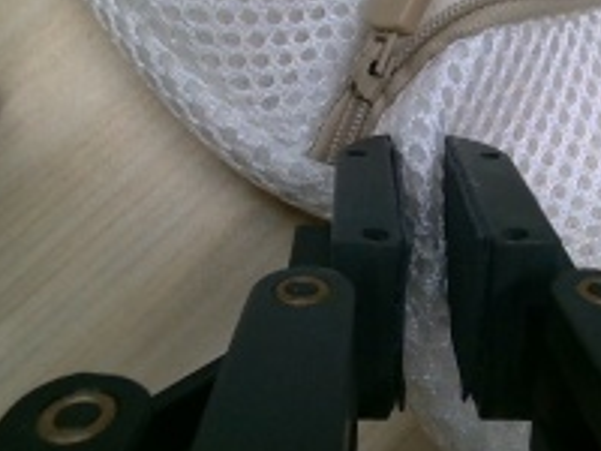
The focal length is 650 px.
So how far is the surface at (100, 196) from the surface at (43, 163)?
12 millimeters
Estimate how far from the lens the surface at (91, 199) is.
120 millimeters
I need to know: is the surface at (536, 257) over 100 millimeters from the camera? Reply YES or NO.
NO
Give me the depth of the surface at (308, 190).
101 millimeters
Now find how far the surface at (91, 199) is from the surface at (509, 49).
77 millimeters
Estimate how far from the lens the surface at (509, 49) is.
105 millimeters
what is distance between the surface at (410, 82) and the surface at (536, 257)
48 millimeters
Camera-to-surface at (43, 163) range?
121 millimeters
